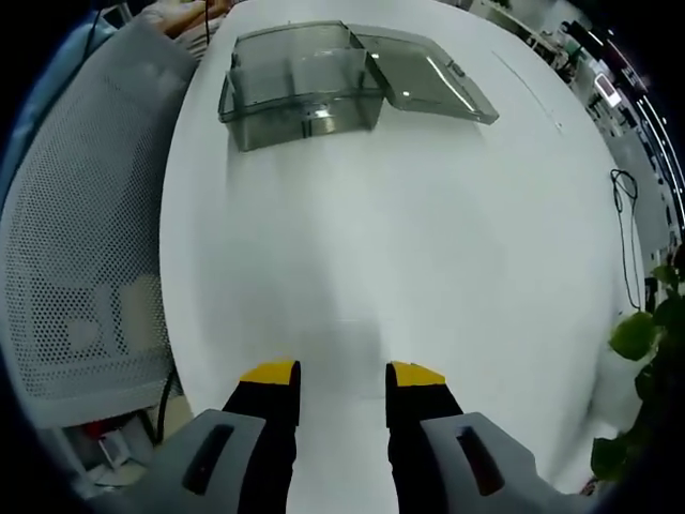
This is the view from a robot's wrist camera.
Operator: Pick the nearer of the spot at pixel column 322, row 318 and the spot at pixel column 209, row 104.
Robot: The spot at pixel column 322, row 318.
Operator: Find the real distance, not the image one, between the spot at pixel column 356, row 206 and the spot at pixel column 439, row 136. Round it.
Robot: Around 4 in.
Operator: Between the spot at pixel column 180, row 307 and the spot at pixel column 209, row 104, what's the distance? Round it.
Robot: Around 8 in.
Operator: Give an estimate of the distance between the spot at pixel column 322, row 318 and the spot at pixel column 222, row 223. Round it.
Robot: Around 4 in.
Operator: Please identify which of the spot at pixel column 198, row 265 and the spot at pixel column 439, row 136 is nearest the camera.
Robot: The spot at pixel column 198, row 265.
